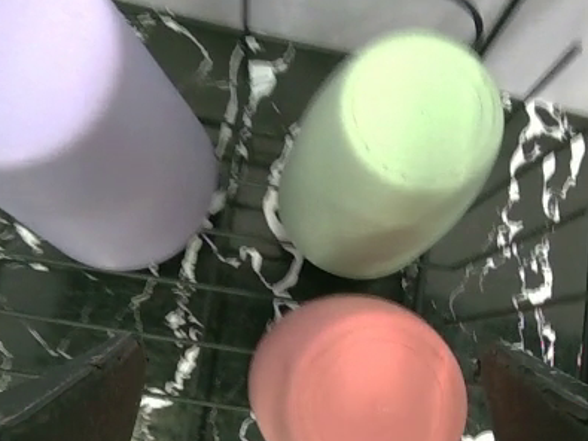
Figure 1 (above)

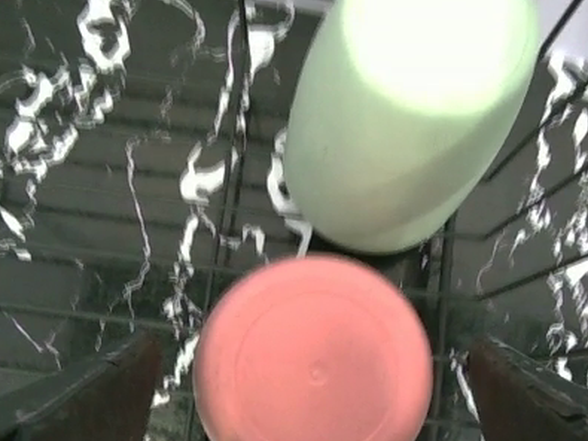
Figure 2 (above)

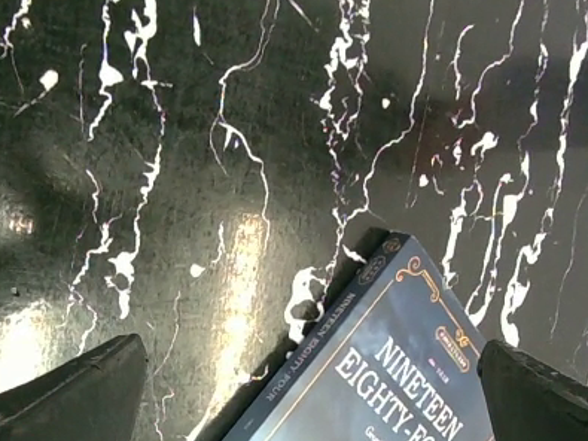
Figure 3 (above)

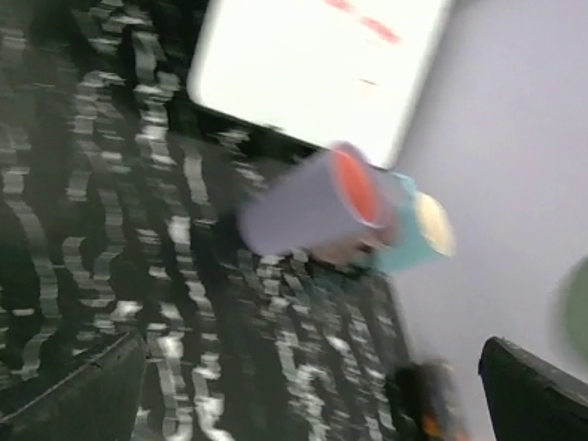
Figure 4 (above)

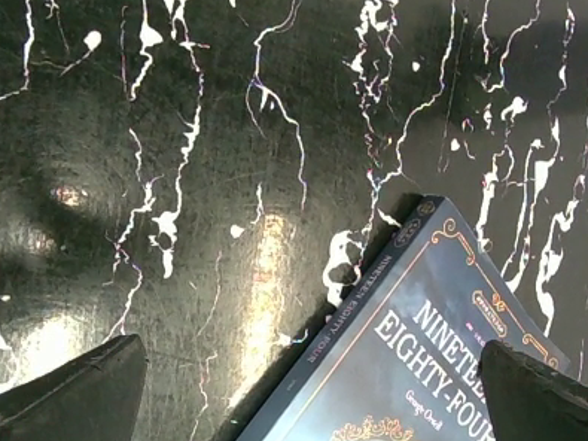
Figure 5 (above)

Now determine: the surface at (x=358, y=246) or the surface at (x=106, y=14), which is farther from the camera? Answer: The surface at (x=358, y=246).
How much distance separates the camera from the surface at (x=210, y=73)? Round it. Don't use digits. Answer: Twenty-four centimetres.
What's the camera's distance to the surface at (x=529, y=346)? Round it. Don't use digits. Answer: Thirty-three centimetres.
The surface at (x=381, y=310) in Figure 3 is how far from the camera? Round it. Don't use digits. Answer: Twenty-nine centimetres.
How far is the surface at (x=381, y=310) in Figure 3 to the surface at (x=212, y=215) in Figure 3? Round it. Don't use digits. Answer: Ten centimetres.
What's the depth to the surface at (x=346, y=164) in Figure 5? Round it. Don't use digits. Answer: Twenty-eight centimetres.
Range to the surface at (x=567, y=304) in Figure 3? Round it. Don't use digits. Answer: Forty-one centimetres.
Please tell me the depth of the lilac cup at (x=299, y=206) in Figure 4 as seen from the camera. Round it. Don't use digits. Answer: Fifty-five centimetres.
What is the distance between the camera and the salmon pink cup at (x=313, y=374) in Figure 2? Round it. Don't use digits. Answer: Thirteen centimetres.
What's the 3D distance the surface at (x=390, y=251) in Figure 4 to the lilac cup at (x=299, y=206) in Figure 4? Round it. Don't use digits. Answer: Twenty-one centimetres.
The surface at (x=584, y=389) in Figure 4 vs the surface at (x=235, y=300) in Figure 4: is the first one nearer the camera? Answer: Yep.
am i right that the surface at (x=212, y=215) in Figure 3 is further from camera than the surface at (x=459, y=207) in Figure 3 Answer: Nope.
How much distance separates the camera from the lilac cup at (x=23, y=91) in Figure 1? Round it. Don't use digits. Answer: Fifteen centimetres.
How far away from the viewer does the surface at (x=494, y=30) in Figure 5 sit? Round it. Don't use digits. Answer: Thirty-two centimetres.
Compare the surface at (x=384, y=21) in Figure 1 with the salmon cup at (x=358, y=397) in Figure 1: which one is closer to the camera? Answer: The salmon cup at (x=358, y=397) in Figure 1.
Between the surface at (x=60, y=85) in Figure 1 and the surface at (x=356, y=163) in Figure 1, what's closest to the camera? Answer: The surface at (x=60, y=85) in Figure 1.
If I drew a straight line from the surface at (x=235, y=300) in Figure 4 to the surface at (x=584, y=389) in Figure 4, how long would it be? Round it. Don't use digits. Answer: Forty-six centimetres.
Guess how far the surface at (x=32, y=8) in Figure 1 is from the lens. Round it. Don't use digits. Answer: Fifteen centimetres.
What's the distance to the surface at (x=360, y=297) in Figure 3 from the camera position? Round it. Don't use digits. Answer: Twenty-eight centimetres.
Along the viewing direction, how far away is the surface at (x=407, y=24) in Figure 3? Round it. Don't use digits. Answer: Twenty-nine centimetres.
